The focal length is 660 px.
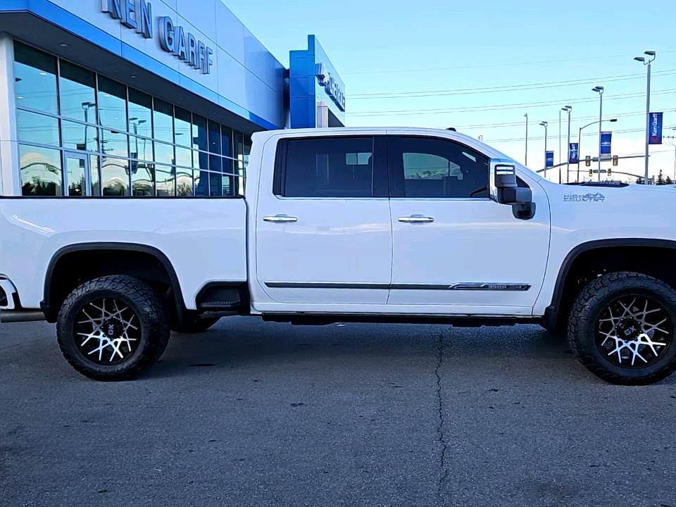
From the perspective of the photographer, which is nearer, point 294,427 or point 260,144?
point 294,427

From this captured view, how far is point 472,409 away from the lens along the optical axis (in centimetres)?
457

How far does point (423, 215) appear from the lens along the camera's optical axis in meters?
5.14

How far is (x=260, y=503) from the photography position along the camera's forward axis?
3244 mm

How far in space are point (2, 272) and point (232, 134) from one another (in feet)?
67.0

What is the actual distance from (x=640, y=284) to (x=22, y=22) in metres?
9.88

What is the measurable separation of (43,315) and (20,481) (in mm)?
2227

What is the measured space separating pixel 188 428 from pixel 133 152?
13231 millimetres

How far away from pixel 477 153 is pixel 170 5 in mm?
12254

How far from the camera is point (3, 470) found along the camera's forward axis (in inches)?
145

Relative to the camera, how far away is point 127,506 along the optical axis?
3.23 meters

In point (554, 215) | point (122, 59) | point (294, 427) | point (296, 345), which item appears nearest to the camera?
point (294, 427)

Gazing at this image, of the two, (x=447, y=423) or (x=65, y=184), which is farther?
(x=65, y=184)

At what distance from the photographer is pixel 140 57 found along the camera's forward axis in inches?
538

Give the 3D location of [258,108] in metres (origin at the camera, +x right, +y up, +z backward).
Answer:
(-2.83, 5.19, -23.42)

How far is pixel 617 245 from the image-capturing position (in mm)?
4986

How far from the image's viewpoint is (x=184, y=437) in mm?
4133

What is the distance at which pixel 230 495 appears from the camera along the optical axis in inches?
131

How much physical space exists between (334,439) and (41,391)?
256 cm

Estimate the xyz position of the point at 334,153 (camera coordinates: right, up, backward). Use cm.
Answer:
(-3, 84, -549)

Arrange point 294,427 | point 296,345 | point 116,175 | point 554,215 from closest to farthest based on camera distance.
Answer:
point 294,427 → point 554,215 → point 296,345 → point 116,175

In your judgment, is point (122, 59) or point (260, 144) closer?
point (260, 144)

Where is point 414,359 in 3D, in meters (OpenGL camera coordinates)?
(0.70, -0.97, -5.97)
